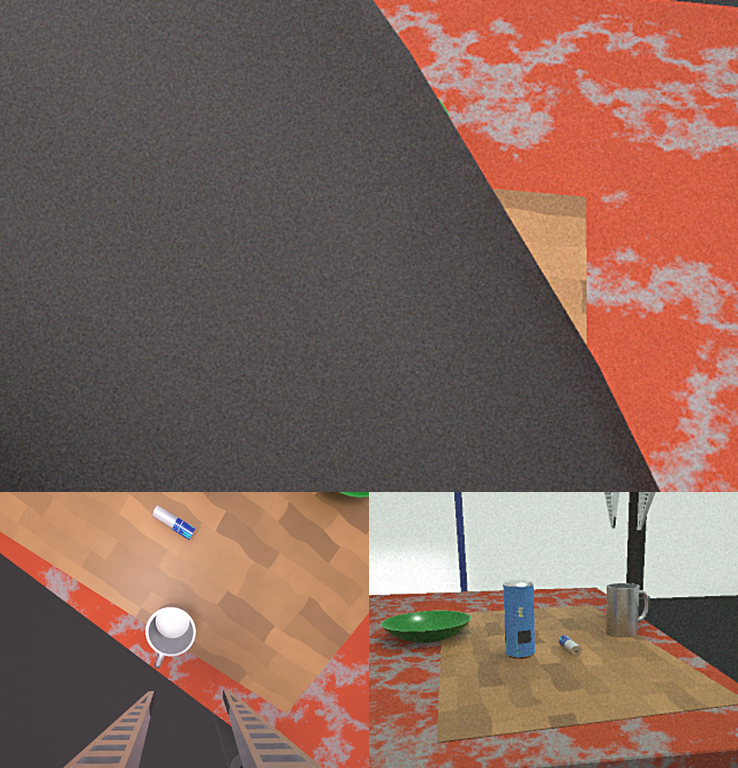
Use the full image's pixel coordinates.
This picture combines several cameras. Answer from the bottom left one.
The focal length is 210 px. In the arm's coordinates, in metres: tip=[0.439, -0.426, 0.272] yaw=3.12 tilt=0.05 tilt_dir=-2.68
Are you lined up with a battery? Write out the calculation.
Battery: at (173, 522)
Where the gripper would land: (182, 638)
Gap right in the picture: about -0.009 m
Gap up in the picture: about 0.195 m
Picture right, in the arm's axes = (cos(yaw), sin(yaw)) = (cos(3.12), sin(3.12)) = (-1.000, 0.022)
Picture up, in the arm's axes = (-sin(yaw), cos(yaw)) = (-0.022, -1.000)
Move = gap right * picture right + gap up * picture up = -0.009 * (-1.000, 0.022) + 0.195 * (-0.022, -1.000) = (0.005, -0.195) m
Goal = tip + move = (0.439, -0.426) + (0.005, -0.195) = (0.444, -0.621) m
Distance to move = sqrt(0.005^2 + (-0.195)^2) = 0.195 m
Lined up (within 0.02 m)? 0.195 >= 0.02, so no
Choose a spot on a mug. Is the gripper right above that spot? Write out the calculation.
Mug: at (170, 631)
Where the gripper would land: (182, 638)
Gap right in the picture: about -0.021 m
Gap up in the picture: about 0.014 m
Picture right, in the arm's axes = (cos(yaw), sin(yaw)) = (cos(3.12), sin(3.12)) = (-1.000, 0.022)
Picture up, in the arm's axes = (-sin(yaw), cos(yaw)) = (-0.022, -1.000)
Move = gap right * picture right + gap up * picture up = -0.021 * (-1.000, 0.022) + 0.014 * (-0.022, -1.000) = (0.021, -0.014) m
Goal = tip + move = (0.439, -0.426) + (0.021, -0.014) = (0.460, -0.440) m
Distance to move = sqrt(0.021^2 + (-0.014)^2) = 0.025 m
Lined up (within 0.02 m)? 0.025 >= 0.02, so no
